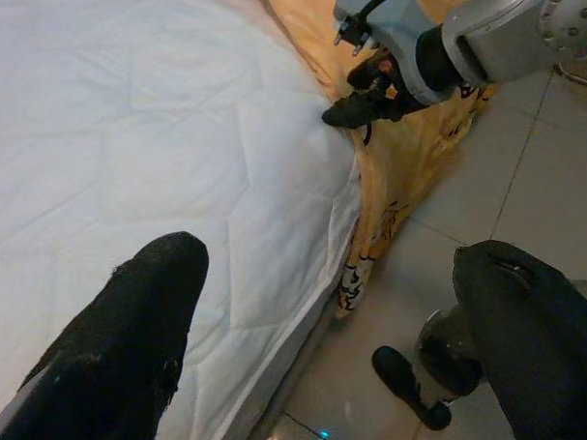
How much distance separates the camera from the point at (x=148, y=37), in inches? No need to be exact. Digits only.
15
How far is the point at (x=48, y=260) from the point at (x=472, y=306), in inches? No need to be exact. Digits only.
11
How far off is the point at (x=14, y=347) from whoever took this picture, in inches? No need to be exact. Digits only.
10
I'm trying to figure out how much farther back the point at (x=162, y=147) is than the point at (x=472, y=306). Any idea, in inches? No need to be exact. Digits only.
9
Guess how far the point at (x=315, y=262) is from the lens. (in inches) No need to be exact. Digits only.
14
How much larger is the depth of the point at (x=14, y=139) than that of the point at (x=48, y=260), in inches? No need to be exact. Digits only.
2
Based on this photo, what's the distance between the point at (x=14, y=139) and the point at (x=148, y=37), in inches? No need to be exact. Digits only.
6
